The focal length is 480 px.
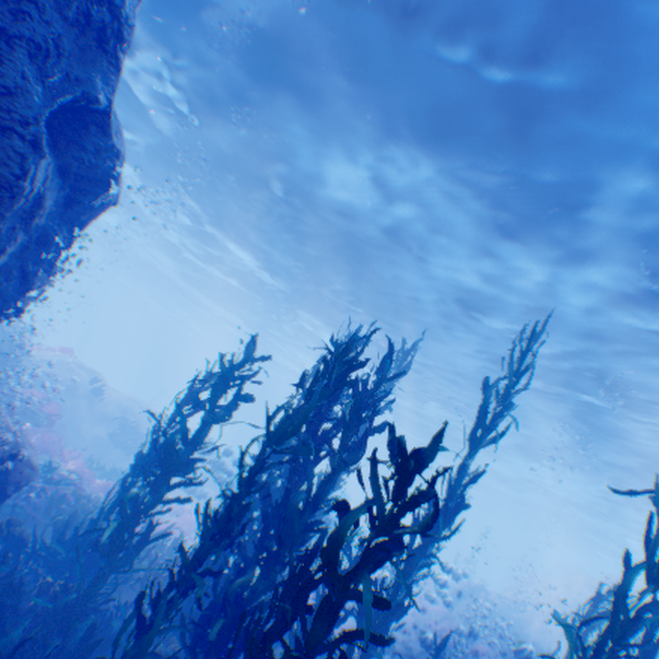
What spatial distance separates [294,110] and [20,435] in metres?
10.5

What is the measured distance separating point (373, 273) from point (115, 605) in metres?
14.7

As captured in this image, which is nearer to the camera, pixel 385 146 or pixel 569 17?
pixel 569 17

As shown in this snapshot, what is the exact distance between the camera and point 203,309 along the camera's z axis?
51.0m

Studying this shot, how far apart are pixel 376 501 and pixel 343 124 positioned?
37.6 feet

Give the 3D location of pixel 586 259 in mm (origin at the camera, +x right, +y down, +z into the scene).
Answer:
(6501, -1710, 11964)

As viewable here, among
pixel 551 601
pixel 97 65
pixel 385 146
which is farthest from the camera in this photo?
pixel 551 601

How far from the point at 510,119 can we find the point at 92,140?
760 centimetres

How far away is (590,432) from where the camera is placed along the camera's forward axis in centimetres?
2104

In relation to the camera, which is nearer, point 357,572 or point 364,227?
point 357,572

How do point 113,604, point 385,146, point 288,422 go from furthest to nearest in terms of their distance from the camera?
point 385,146 > point 113,604 > point 288,422

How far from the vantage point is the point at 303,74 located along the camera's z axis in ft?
41.4

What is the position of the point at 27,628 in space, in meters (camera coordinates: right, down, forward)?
(-4.63, 4.63, 7.27)

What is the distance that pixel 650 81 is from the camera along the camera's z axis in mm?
7844

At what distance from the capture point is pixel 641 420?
1725 centimetres

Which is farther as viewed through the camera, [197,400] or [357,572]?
[197,400]

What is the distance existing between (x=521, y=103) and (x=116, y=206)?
100 ft

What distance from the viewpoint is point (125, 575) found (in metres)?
9.47

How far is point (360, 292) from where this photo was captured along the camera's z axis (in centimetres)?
2258

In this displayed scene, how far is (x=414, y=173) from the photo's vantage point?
13208 millimetres

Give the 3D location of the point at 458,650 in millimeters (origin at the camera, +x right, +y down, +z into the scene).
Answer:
(4305, 10717, 14537)

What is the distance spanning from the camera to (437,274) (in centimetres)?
1700

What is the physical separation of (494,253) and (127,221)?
29.7 m
